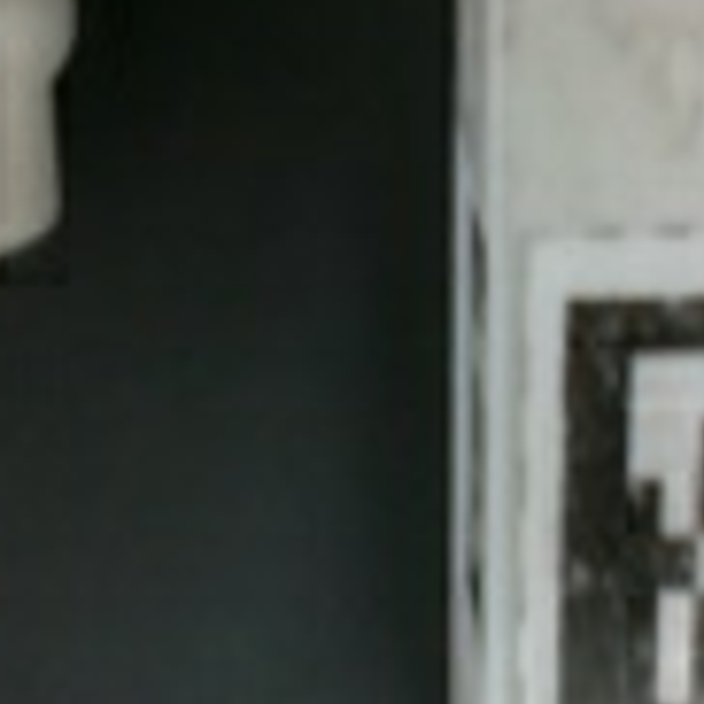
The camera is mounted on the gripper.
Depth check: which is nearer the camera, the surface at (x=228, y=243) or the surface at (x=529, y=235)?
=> surface at (x=529, y=235)
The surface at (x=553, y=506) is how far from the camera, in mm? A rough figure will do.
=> 85
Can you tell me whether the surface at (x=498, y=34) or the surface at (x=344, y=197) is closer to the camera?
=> surface at (x=498, y=34)
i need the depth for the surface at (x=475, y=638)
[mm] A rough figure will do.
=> 93
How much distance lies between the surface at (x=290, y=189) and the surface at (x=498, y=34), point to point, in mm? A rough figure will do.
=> 35
